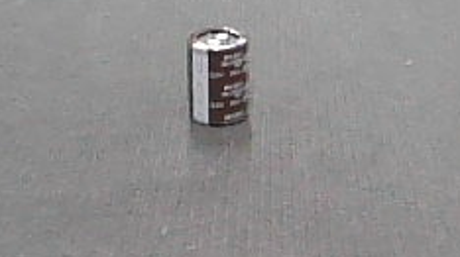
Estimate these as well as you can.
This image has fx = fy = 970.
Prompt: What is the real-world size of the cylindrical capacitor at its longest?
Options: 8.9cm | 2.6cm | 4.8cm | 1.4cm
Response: 4.8cm

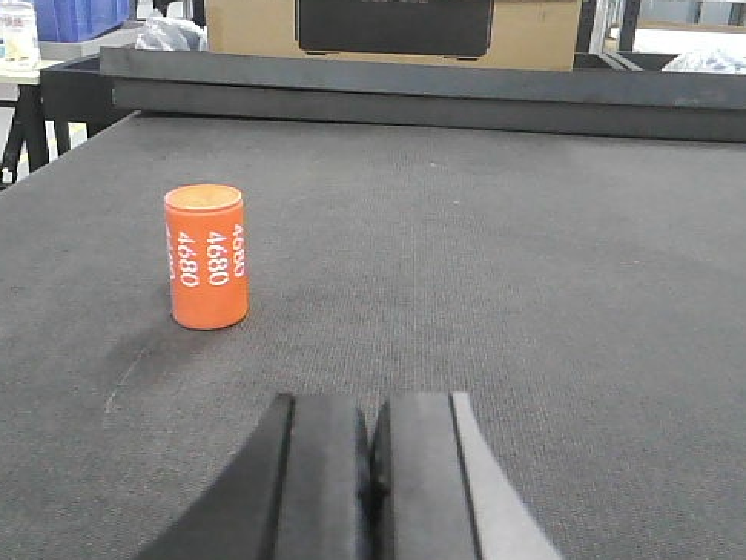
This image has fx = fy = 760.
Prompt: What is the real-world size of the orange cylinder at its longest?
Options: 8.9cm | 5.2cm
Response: 8.9cm

